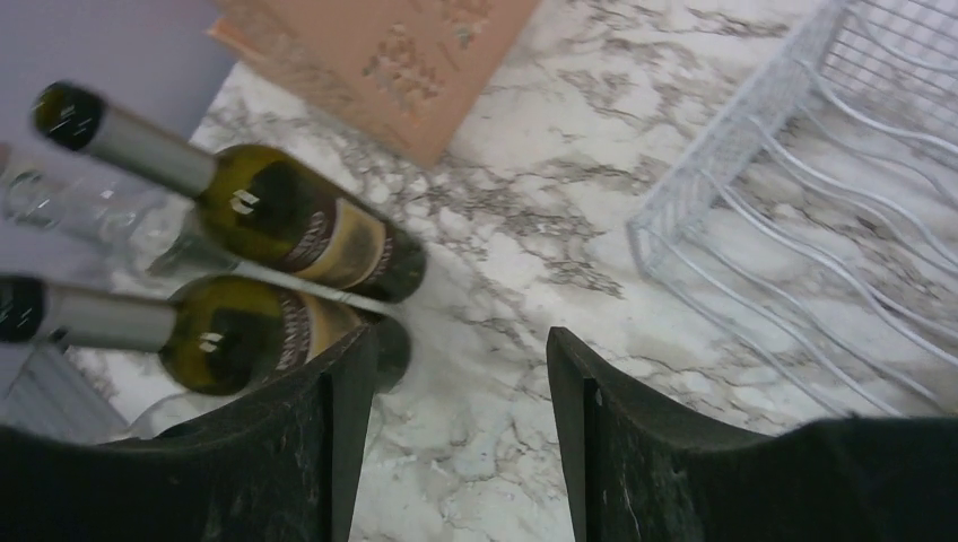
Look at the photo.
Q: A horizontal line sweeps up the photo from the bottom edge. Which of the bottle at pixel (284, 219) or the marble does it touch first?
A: the bottle
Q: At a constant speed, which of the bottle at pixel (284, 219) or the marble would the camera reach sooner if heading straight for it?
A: the bottle
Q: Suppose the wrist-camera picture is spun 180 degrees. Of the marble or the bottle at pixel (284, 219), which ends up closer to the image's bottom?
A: the marble
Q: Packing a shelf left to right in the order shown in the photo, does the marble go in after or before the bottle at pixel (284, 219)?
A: after
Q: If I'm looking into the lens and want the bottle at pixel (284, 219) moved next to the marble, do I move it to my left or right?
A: left
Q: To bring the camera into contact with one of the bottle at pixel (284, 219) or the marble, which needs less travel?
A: the bottle
